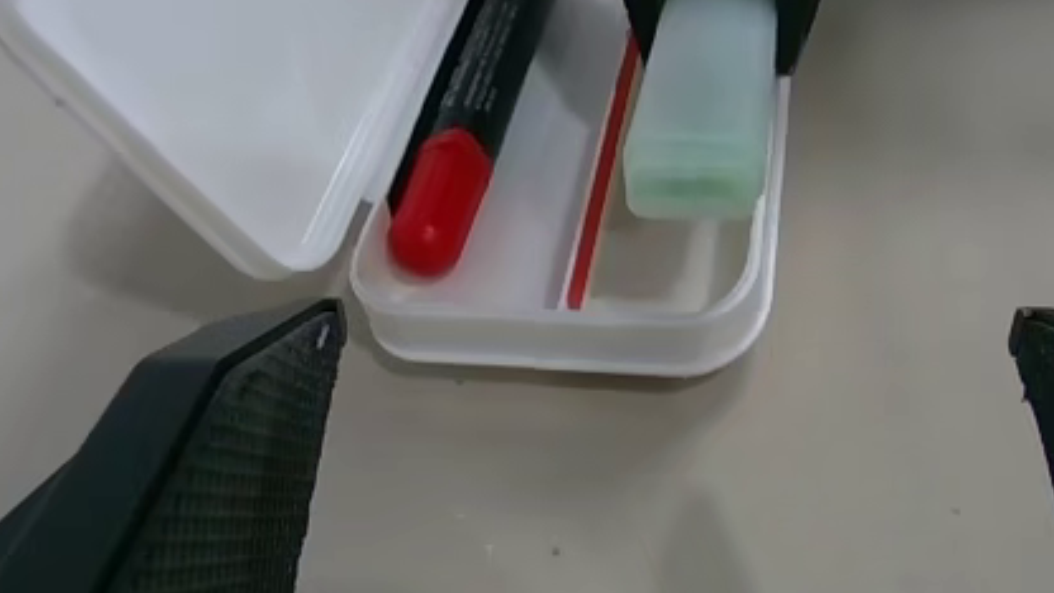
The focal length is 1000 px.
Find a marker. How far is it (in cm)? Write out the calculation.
Position in the image: (449, 181)
Endpoints: (448, 88), (510, 112)
Size in the image = √((510 - 448)² + (112 - 88)²) = 66 px
True size ≈ 1.6 cm
Depth = focal length · true size / size in the image = 1000 · 1.6 / 66 = 24.2 cm
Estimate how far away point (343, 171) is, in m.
0.227
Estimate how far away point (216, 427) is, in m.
0.069
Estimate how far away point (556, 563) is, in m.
0.182
